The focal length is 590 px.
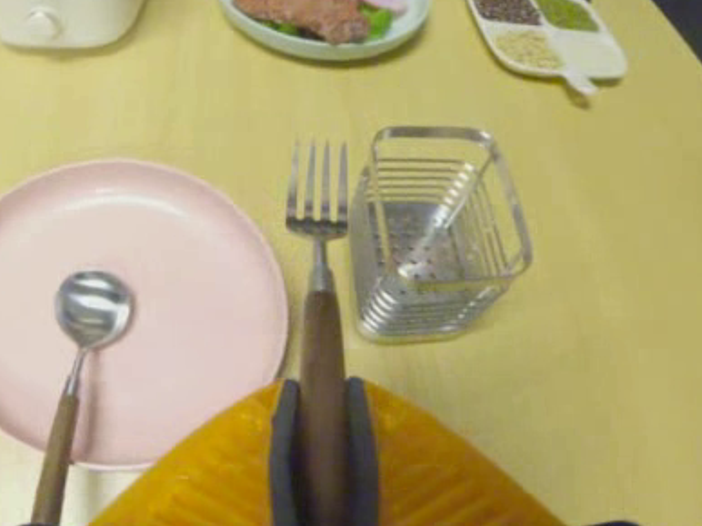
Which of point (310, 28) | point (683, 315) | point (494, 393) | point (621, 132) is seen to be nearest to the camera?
point (494, 393)

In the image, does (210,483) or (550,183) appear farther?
(550,183)

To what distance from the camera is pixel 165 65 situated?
0.44 m

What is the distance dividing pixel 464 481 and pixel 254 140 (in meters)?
0.36

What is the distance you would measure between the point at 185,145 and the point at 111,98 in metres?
0.08

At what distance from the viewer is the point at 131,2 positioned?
0.42 m

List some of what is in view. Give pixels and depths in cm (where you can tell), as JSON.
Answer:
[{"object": "wire cutlery holder", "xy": [436, 232]}, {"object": "pink plate", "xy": [189, 306], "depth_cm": 34.2}, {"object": "spoon", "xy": [78, 385], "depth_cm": 28.6}, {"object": "fork", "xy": [321, 331], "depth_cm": 16.4}]

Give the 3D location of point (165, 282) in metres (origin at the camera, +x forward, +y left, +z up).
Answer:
(0.345, 0.111, -0.016)

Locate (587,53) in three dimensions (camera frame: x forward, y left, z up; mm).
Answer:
(536, -246, 236)

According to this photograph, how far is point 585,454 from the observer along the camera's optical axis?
343 millimetres

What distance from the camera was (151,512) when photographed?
9.0 centimetres

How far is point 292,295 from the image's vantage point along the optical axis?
0.36m

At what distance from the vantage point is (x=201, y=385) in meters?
0.32

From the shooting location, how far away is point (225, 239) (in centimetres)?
36.0

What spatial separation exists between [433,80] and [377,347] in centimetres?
28.0

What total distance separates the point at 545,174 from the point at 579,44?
0.21 m

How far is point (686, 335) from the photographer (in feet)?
1.31

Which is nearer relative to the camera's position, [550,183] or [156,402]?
[156,402]
